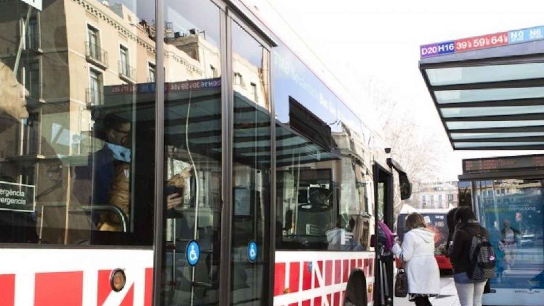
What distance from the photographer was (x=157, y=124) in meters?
2.49

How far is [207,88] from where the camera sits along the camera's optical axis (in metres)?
3.00

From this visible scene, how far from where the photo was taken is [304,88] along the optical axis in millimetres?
4694

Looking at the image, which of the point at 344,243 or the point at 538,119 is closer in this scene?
the point at 344,243

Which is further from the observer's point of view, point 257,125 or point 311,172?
point 311,172

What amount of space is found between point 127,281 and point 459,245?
5841mm

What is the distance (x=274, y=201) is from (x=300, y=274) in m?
0.72

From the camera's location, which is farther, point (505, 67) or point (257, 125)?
point (505, 67)

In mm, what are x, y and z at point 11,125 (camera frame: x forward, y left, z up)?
(1827, 836, 87)

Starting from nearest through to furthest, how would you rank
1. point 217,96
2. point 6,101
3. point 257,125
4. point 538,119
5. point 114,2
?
point 6,101
point 114,2
point 217,96
point 257,125
point 538,119

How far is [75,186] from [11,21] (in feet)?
1.97

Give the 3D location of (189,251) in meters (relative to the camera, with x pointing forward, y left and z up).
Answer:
(2.69, 0.39, -0.47)

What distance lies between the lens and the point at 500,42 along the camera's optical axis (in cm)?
513

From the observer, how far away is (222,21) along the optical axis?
3.18 m

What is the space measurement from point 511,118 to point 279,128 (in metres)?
4.79

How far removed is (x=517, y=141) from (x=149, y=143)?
8280 millimetres

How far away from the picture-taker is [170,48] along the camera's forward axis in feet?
8.80

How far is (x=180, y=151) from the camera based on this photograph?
2.69 meters

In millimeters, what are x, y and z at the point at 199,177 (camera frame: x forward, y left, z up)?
(2856, 362, -122)

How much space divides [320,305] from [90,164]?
3.00 meters

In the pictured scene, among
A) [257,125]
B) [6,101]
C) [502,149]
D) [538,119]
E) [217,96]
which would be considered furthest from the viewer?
[502,149]

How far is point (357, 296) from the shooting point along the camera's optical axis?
243 inches

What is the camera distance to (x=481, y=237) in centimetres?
717
